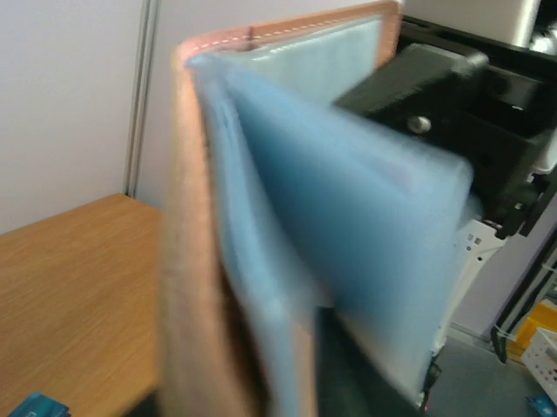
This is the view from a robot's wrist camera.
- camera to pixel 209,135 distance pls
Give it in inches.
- 3.4 inches.
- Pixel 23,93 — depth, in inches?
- 24.2 inches.
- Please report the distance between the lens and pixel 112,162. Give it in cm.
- 89.3 centimetres.
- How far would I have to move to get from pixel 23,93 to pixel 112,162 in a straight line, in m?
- 0.295 metres.
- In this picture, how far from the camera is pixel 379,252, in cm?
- 8.6 centimetres.
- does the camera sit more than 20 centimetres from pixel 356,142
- No.
